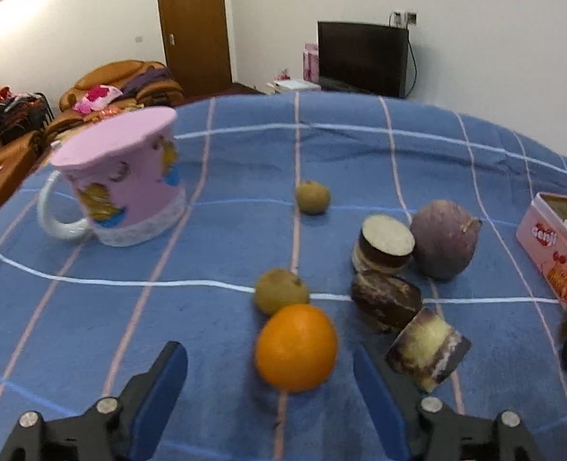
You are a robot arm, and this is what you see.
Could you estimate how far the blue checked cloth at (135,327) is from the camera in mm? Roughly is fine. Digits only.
142
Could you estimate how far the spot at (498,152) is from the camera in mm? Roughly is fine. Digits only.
251
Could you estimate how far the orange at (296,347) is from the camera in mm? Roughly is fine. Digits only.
110
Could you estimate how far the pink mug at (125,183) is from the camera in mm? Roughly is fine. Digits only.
172
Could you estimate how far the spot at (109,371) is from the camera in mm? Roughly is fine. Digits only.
119
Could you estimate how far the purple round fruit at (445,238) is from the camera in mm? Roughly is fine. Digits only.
147
